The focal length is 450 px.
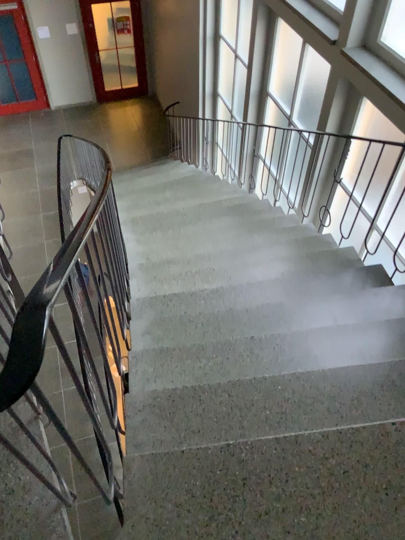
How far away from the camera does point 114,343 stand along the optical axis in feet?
5.58

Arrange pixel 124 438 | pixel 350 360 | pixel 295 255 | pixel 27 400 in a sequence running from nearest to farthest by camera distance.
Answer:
1. pixel 27 400
2. pixel 124 438
3. pixel 350 360
4. pixel 295 255

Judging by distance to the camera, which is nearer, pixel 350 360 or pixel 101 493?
pixel 101 493

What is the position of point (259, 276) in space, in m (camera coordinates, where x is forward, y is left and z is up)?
(2.92, -0.38, -0.08)

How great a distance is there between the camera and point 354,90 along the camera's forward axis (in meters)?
3.50

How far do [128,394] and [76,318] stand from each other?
2.69ft

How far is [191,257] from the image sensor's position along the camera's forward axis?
11.1ft

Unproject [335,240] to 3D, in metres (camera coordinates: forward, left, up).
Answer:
(3.59, -1.08, 0.19)

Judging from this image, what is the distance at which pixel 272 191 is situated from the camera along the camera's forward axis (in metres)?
4.77

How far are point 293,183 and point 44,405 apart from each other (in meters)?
4.00

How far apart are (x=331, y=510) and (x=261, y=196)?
398 cm

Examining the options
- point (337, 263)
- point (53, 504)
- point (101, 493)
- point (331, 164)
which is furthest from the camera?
point (331, 164)

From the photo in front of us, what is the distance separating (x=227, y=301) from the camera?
2.60 meters

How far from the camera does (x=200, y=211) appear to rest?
4.76m

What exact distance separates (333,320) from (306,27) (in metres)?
2.63

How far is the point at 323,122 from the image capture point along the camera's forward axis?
384 centimetres

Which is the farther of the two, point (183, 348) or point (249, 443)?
point (183, 348)

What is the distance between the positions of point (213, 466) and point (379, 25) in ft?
10.3

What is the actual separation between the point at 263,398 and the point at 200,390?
0.82ft

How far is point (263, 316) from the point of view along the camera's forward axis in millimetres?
2398

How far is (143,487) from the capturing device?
1.35 meters

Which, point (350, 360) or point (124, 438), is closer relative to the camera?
point (124, 438)

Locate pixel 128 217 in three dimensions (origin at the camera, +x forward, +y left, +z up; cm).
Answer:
(469, 77, 50)
